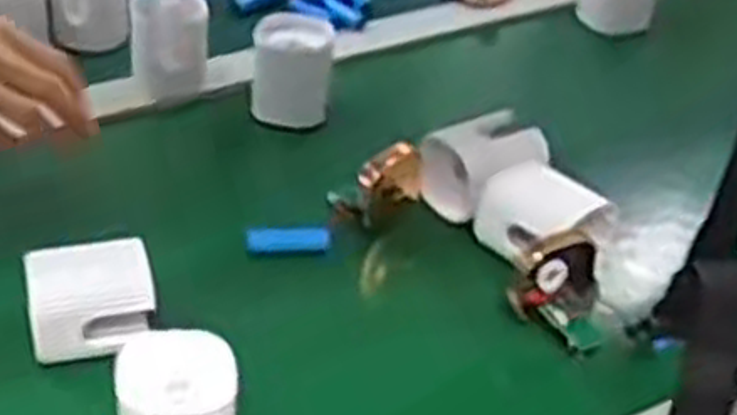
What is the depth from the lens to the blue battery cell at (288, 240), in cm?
71.6
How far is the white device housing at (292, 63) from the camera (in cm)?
85.9
